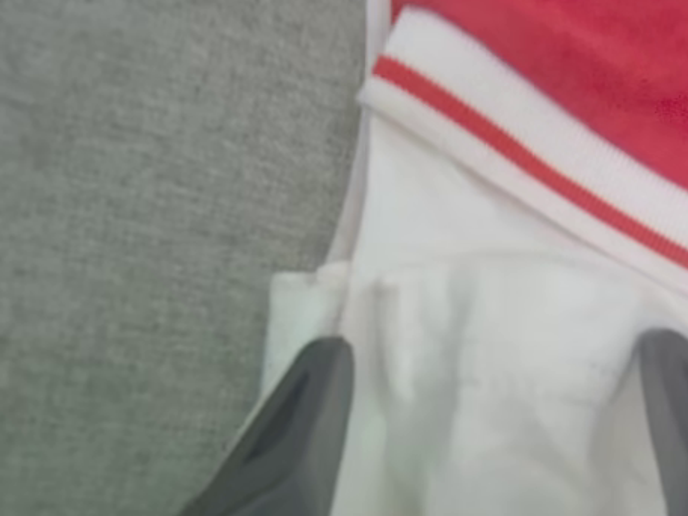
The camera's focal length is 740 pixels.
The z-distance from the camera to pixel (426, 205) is 13.3 cm.
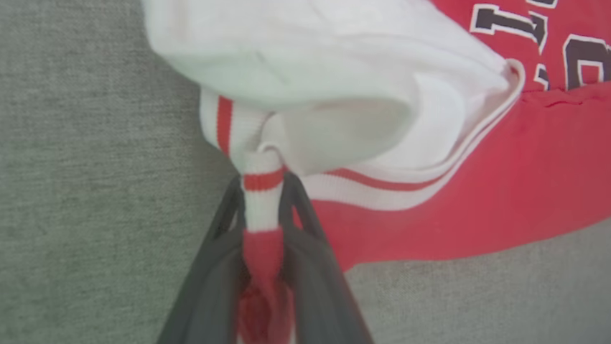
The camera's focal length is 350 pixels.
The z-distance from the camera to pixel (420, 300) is 17.0 cm.
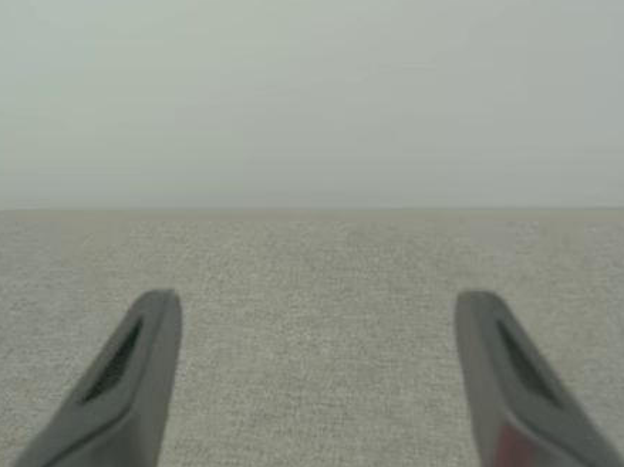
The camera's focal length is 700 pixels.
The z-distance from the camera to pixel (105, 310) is 40.4 cm.
